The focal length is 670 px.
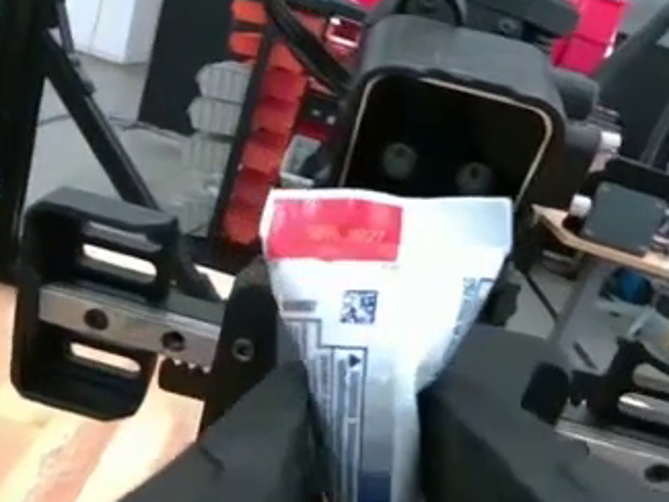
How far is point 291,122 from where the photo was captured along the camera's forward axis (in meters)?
2.52

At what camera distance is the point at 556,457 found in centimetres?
7.2

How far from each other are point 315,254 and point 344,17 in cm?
231.0

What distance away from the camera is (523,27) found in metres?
0.22

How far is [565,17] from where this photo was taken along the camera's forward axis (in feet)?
0.71

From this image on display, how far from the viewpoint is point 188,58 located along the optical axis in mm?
3978

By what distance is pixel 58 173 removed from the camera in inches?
121.32

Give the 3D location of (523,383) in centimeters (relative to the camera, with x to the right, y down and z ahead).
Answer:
(4.0, 2.8, 14.2)

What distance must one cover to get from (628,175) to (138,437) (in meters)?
1.93

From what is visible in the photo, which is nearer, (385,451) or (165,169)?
(385,451)

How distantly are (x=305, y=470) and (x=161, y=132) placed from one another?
416.5 cm

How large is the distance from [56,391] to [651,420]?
0.511ft

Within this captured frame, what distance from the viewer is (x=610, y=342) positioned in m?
3.28

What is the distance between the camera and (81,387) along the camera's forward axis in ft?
0.58

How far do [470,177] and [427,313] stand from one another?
84mm

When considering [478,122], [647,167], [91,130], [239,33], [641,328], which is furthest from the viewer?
[641,328]

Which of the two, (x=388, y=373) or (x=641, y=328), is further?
(x=641, y=328)

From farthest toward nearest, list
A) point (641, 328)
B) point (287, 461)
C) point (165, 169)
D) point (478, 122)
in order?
point (641, 328), point (165, 169), point (478, 122), point (287, 461)

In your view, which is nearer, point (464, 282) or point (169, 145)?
point (464, 282)

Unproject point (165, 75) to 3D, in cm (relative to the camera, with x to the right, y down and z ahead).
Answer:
(-103.4, -107.1, 403.2)

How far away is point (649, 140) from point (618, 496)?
4.76m

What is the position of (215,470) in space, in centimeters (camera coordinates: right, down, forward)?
(-1.2, 2.2, 6.7)

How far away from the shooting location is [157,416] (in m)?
0.50
